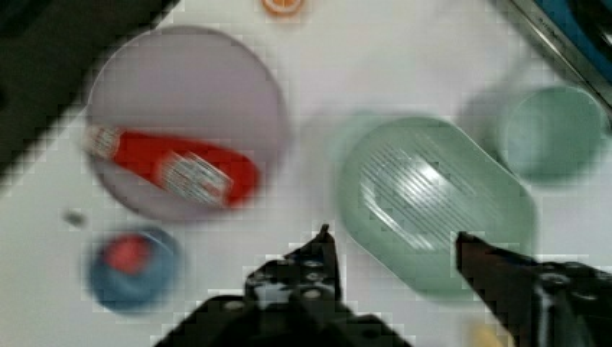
The estimated distance from the spot at pixel (374,151) to the strainer located at (433,195) is 91mm.
Judging by eye, the strainer located at (433,195) is 546mm from the camera.
Measured from the camera, the spot at pixel (374,151) sits behind the spot at pixel (573,291) by 439mm.
From the camera's viewpoint, the closer of the spot at pixel (287,307) and the spot at pixel (471,301) is the spot at pixel (287,307).
